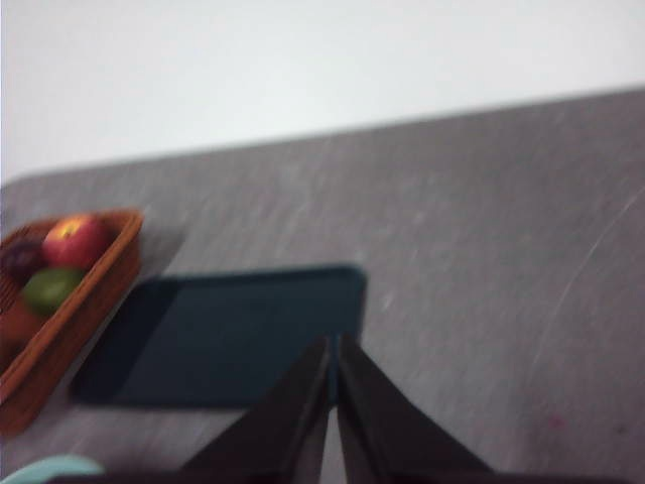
gripper-closest of the wicker basket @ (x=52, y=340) and the mint-green bowl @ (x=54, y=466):
The mint-green bowl
